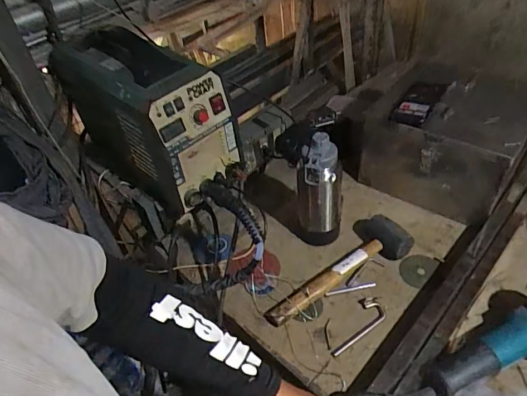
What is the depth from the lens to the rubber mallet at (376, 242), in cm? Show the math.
Edges: (263, 315), (410, 234)
Actual size parallel to the image plane: about 34.2 cm
Apparent size = sqrt((410 - 263)^2 + (315 - 234)^2) = 168 px
Focal length: about 410 px
Depth = focal length * actual size / apparent size = 410 * 34.2 / 168 = 83.5 cm
